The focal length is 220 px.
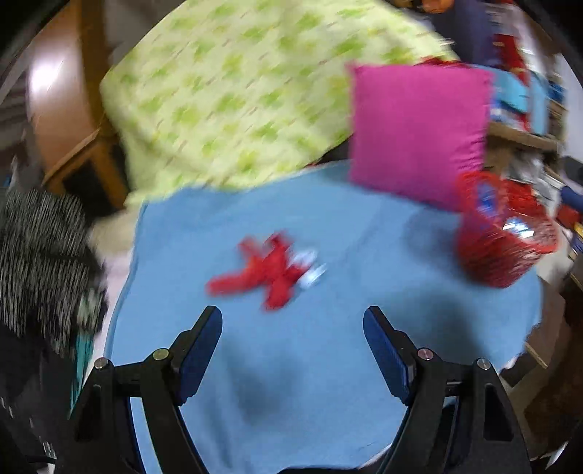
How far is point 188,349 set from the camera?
0.075 meters

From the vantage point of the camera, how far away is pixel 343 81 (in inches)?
24.53

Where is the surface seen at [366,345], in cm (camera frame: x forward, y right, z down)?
(26.8, 10.1, 12.7)

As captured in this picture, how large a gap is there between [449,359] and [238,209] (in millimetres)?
620

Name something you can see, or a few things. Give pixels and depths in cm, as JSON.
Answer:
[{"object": "blue cloth", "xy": [310, 401], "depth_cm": 22.7}, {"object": "crumpled red-and-silver wrapper", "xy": [272, 272], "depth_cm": 34.5}]

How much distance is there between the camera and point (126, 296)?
0.441 metres

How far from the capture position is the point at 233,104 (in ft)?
2.688

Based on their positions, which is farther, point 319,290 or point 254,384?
point 319,290

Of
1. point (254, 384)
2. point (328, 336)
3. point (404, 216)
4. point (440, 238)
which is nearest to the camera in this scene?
point (254, 384)

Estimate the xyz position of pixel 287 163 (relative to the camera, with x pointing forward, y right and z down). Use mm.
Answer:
(876, -15, -360)

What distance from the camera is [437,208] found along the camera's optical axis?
475 mm

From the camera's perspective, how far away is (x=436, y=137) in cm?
36.0

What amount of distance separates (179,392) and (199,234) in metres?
0.569

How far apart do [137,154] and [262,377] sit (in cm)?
107.2

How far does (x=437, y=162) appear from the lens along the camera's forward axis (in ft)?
1.258

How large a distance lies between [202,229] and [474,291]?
0.655 meters

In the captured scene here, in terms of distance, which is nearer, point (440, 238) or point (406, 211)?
point (440, 238)

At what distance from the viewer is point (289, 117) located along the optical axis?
0.875 meters
